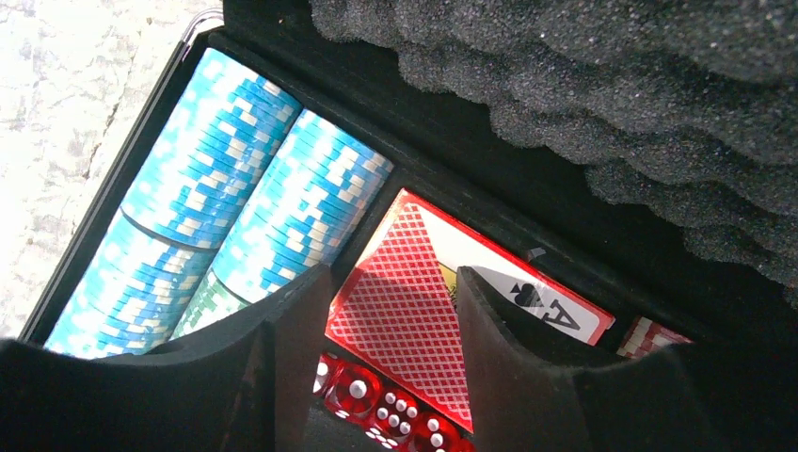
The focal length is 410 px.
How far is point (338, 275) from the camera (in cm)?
16.0
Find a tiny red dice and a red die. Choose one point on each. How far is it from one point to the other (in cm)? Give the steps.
Tiny red dice: pixel (356, 391), depth ~ 15.6 cm
Red die: pixel (330, 357), depth ~ 16.2 cm
Offset in the image plane ~ 1.6 cm
Depth offset = 16.2 - 15.6 = 0.6 cm
Straight-line distance = sqrt(offset in the image plane**2 + depth offset**2) = sqrt(1.6**2 + 0.6**2) = 1.7 cm
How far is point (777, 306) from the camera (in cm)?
12.7
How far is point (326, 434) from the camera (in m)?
0.179
